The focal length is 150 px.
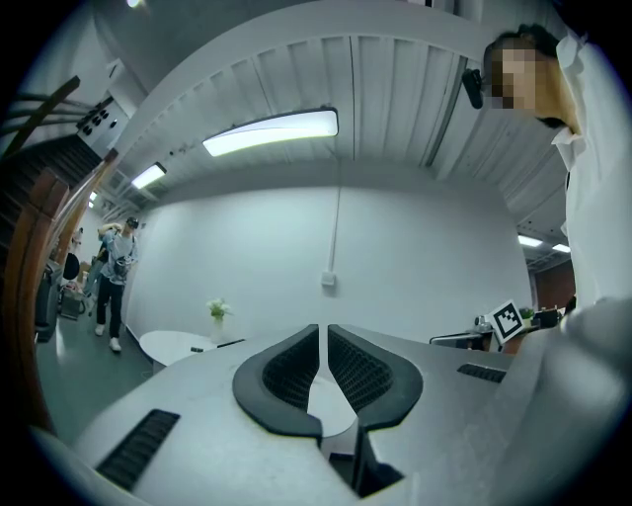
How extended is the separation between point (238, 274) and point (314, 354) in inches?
48.91

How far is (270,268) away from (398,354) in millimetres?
1136

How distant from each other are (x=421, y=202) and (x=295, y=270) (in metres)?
1.202

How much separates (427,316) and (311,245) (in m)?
0.953

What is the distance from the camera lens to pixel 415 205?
1.118m

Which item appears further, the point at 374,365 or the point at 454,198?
the point at 454,198

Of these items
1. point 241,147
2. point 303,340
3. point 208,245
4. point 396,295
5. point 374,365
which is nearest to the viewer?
point 374,365

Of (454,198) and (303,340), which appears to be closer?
(303,340)

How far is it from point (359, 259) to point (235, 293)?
99.7 centimetres

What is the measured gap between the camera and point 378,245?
41.12 inches

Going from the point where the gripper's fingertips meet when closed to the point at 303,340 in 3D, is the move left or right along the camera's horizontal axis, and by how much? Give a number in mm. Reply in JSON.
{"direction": "left", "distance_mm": 18}

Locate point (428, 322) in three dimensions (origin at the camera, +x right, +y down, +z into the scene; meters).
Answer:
(0.707, 0.456, 0.797)

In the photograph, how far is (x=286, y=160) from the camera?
1.539m

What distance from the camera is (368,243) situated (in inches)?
41.80

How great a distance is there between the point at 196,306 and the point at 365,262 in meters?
1.512

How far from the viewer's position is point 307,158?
148.8 cm

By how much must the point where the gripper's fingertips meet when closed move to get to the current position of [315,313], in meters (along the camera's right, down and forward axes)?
(-0.034, 0.349, 0.833)

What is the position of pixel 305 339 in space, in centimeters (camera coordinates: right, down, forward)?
(-0.9, 5.6, 8.8)

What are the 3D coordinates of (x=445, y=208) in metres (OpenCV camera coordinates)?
(1.117, -0.397, 1.062)

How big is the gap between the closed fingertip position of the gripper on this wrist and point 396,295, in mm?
961

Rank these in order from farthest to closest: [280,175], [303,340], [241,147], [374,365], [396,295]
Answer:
[280,175]
[241,147]
[396,295]
[303,340]
[374,365]

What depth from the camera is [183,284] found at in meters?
1.207

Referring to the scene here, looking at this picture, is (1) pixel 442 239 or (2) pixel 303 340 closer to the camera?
(2) pixel 303 340

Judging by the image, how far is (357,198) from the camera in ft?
4.022

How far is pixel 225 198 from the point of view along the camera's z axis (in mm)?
1534

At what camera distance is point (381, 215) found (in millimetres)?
1129

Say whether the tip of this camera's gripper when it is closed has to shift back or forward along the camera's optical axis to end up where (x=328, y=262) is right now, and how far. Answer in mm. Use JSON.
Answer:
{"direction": "forward", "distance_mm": 948}
